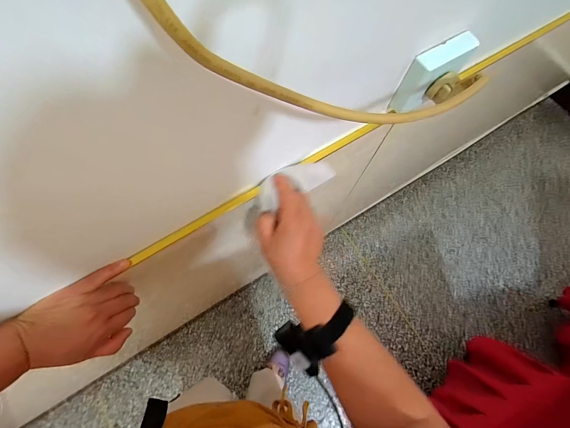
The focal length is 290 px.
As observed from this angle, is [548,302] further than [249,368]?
Yes

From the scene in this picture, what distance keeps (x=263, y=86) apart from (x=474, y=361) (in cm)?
127.4

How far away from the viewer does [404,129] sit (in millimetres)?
1392

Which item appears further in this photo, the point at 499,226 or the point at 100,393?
the point at 499,226

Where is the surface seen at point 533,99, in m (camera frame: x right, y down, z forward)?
(1.137, -0.524, 1.340)

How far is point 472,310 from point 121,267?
4.675ft

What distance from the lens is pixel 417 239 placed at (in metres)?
1.360

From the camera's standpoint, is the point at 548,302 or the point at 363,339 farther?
the point at 548,302

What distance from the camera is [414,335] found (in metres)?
1.232

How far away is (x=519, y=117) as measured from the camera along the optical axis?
143.7cm

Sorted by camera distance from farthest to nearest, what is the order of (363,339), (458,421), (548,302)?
(548,302), (458,421), (363,339)

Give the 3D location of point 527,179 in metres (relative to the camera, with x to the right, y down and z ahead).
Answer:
(1.187, -0.167, 1.431)

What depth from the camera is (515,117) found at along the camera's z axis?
1407 millimetres

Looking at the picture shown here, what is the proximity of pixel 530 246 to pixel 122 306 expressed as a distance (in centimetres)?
165.5

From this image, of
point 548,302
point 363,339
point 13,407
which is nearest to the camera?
point 363,339

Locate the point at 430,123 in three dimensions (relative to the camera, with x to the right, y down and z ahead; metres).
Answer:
(0.692, -0.431, 1.394)

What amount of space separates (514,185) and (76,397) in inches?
84.00

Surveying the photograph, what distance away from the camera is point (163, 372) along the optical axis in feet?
3.879

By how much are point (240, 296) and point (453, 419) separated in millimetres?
833

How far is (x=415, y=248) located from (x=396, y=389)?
3.796ft

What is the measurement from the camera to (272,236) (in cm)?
36.9

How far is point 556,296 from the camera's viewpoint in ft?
4.291

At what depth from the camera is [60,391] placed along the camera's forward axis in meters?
1.157
